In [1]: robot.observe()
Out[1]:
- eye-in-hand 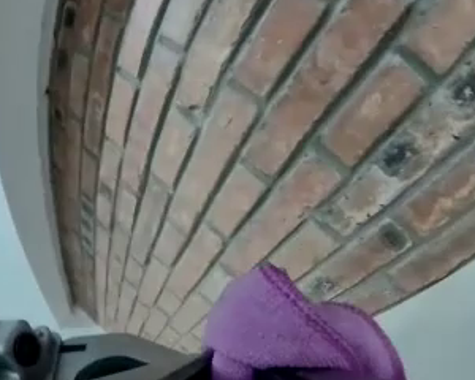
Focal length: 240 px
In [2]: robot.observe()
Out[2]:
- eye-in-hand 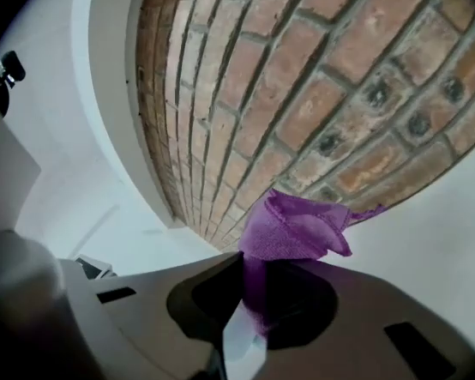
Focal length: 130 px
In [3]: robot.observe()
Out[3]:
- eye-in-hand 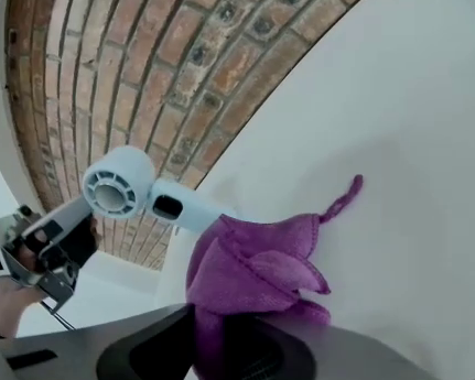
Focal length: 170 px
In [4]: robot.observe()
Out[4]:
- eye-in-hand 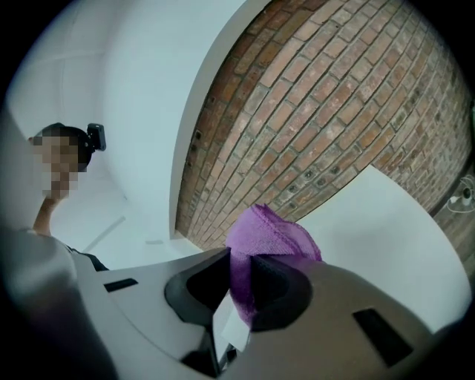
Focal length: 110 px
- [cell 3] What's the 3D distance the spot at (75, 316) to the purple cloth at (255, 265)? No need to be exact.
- About 1470 millimeters
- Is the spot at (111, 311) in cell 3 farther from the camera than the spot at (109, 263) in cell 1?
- Yes
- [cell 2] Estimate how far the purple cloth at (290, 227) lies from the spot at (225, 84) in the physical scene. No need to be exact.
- About 230 millimeters
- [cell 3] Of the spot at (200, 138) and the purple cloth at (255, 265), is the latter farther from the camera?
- No
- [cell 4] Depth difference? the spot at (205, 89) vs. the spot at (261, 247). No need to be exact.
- About 250 millimeters
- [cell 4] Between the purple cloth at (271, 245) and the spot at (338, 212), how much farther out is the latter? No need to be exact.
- About 270 millimeters
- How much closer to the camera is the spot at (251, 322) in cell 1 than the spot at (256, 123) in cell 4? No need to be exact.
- 322 millimeters
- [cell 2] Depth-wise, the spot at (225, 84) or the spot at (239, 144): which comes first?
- The spot at (225, 84)
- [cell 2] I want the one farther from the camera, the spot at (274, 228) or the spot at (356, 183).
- The spot at (356, 183)
